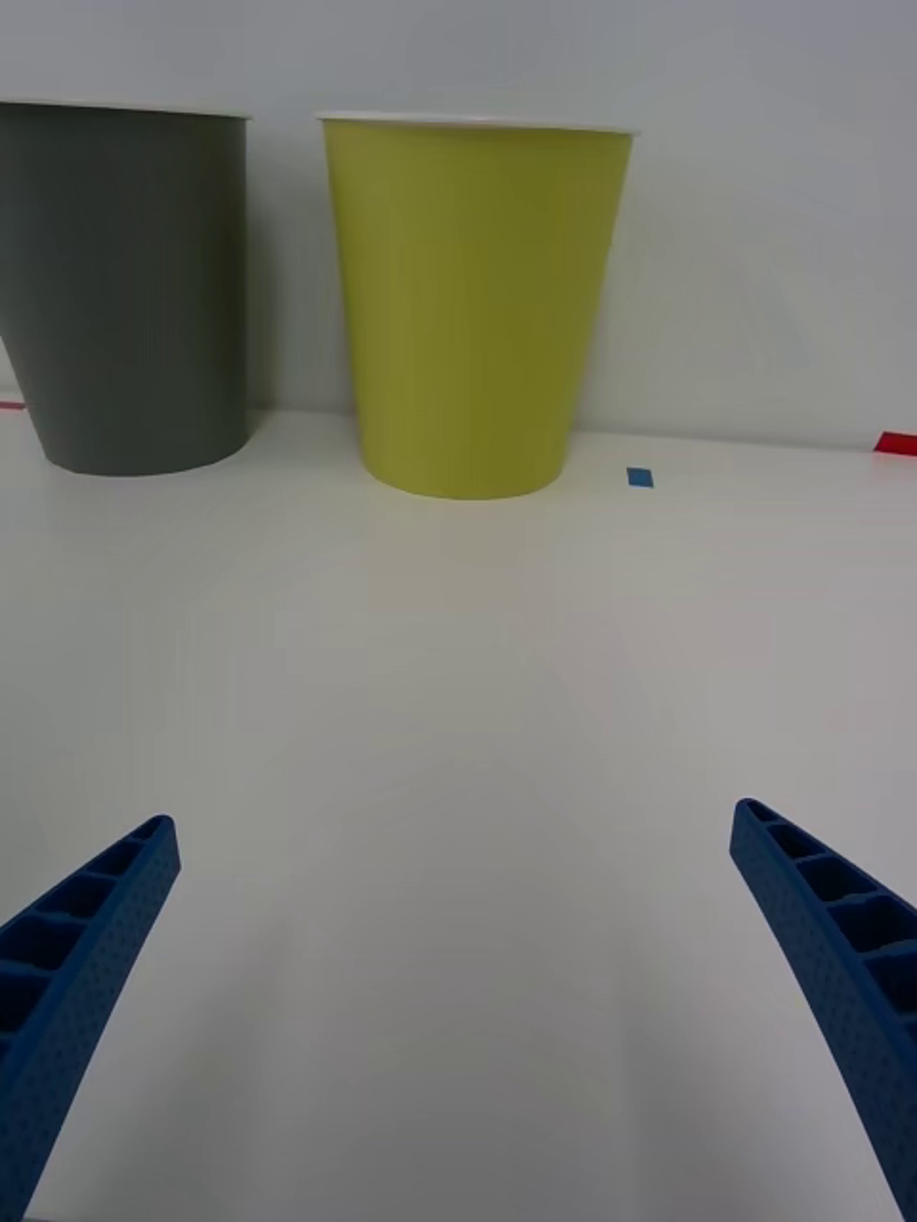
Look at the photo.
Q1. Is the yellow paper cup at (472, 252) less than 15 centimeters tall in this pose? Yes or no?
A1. no

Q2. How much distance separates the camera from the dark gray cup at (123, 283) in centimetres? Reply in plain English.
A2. I'd say 47.9 centimeters.

